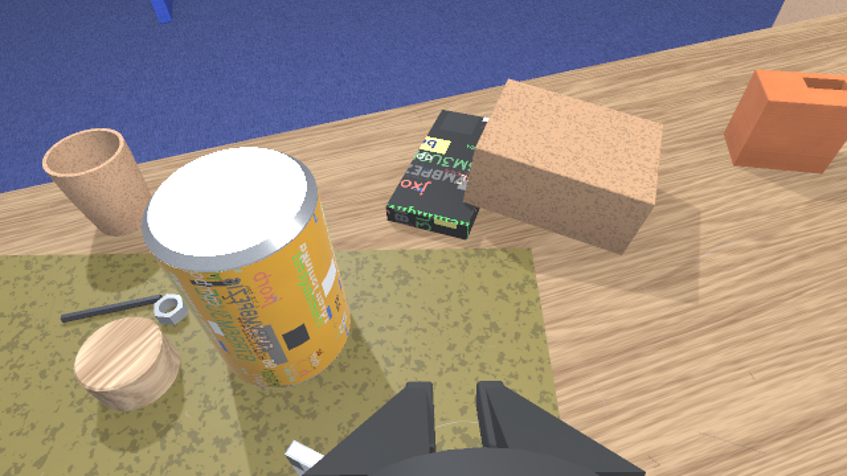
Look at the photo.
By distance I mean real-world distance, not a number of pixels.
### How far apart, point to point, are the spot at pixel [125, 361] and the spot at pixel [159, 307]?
1.9 inches

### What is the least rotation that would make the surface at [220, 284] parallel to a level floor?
90 deg

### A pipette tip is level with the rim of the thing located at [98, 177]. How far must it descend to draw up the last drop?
2.0 inches

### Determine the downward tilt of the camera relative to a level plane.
48 deg

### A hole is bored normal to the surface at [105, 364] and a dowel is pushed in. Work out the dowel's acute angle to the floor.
90 deg

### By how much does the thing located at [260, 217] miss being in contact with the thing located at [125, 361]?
0.9 inches

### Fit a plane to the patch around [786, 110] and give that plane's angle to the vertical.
0 deg

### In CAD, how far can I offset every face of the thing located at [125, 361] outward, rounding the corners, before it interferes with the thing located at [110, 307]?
1.0 inches

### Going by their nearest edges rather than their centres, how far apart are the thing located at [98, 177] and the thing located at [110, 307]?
2.4 inches

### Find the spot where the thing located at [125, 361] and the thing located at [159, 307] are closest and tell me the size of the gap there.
0.4 inches

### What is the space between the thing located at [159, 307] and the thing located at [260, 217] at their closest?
1.1 inches

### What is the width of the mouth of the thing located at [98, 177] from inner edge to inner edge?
1.7 inches

